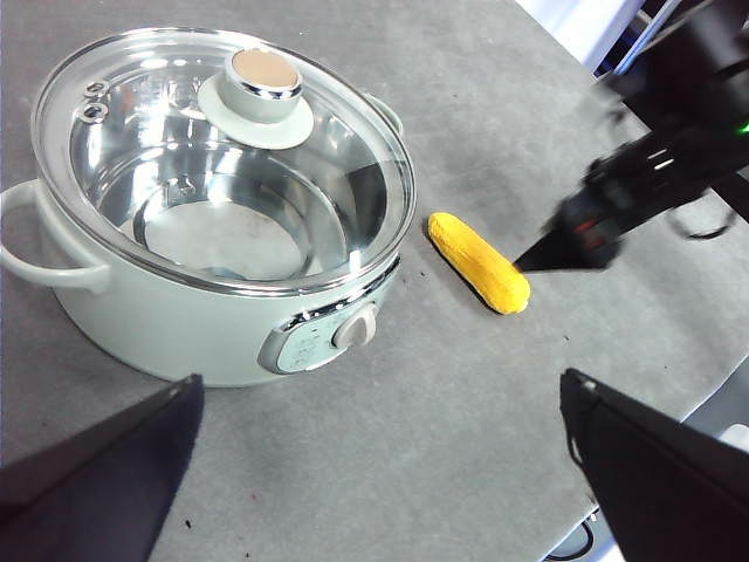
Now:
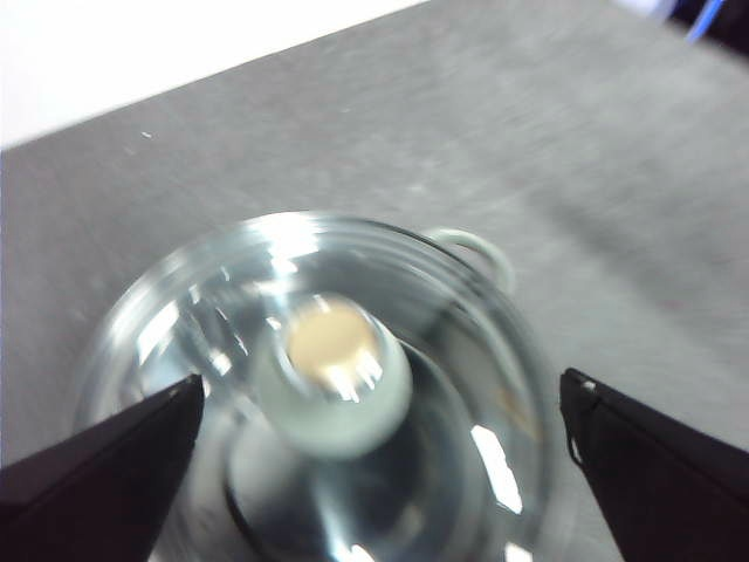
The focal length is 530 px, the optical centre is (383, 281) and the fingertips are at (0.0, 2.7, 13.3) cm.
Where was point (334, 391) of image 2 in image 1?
[256, 87]
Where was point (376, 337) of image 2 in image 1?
[296, 83]
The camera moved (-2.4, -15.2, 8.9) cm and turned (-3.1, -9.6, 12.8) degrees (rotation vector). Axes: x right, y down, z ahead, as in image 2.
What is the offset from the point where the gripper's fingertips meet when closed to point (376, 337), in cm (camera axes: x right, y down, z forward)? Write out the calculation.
In image 1: (296, 83)
Lens distortion: small
Corrected for the turn = (296, 83) rotated by (3.1, 9.6, -12.8) degrees = (339, 69)
Parallax in y = 69 - 337 = -268 px
Pixels from centre = 69 - 281 = -212 px
Depth = (focal length · move down - pixels from centre · move ahead) / parallax = (530 · (-15.2) - (-212) · 8.9) / (-268) = (-8056 - (-1886.8)) / (-268) = -6169.2 / (-268) = 23.0 cm
Right of the camera = (x - centre x) · depth / focal length = (376 - 383) · 23.0 / 530 = -0.3 cm
Down from the camera = (y - centre y) · depth / focal length = (337 - 281) · 23.0 / 530 = 2.4 cm
Offset = (right, down, depth) - fingertips = (-0.3, 2.4, 23.0) - (0.0, 2.7, 13.3) = (-0.3, -0.3, 9.7) cm
Would the fingertips close on that exact spot? no
